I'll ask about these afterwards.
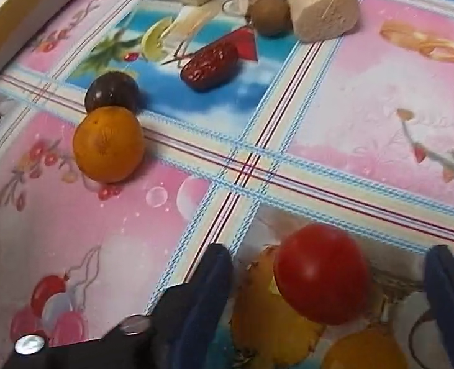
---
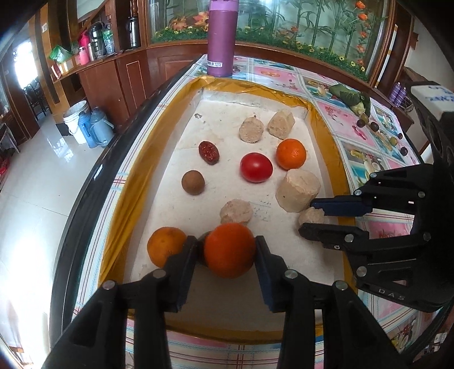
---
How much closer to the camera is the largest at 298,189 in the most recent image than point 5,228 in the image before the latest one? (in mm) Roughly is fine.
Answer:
25
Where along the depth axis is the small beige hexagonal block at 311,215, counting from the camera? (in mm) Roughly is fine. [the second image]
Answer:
140
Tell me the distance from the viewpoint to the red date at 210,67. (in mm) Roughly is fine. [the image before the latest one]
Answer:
176
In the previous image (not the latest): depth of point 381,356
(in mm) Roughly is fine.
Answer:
112
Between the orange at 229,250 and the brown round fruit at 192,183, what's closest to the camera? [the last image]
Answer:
orange
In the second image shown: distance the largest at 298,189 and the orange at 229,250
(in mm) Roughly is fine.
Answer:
84
